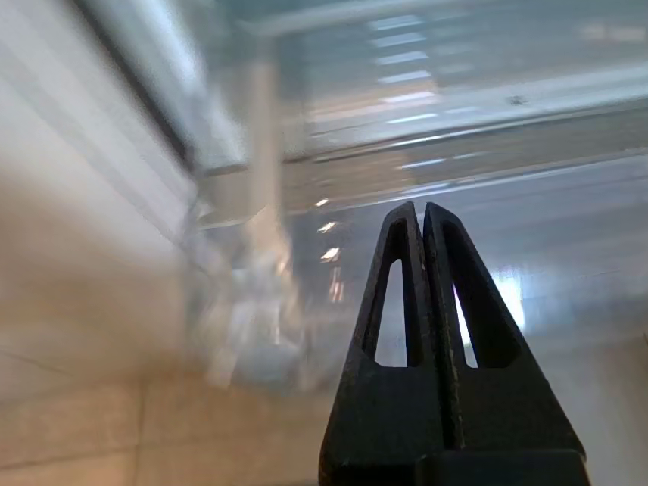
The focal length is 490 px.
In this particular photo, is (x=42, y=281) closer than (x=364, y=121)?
No

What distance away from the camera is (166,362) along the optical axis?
1111 mm

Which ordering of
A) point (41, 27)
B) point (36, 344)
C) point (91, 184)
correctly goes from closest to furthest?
point (41, 27) < point (91, 184) < point (36, 344)

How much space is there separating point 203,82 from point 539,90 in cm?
31.7

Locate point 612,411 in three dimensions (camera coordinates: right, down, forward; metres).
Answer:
(0.652, 0.382, 1.046)

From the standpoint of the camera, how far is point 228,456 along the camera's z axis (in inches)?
47.22

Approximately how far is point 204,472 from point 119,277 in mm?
654

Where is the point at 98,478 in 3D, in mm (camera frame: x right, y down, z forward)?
(-531, 559, 1239)

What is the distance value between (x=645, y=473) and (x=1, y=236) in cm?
123.3

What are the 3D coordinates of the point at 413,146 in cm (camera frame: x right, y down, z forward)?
(9.4, -10.2, 50.6)

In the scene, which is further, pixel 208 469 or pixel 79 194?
pixel 208 469

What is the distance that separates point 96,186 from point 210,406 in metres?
0.835

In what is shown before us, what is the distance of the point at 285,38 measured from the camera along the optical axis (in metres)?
0.467

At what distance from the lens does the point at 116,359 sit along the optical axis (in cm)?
107.1

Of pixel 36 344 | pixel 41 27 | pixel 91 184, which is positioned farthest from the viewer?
pixel 36 344

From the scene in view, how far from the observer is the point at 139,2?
1.178ft

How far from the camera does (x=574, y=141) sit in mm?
473

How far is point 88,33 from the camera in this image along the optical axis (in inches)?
15.98

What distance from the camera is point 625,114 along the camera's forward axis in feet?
1.564

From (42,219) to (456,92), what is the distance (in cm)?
50.1

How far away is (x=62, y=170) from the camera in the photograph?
1.793 ft

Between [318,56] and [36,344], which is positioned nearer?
[318,56]

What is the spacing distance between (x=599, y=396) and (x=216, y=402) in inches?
36.15
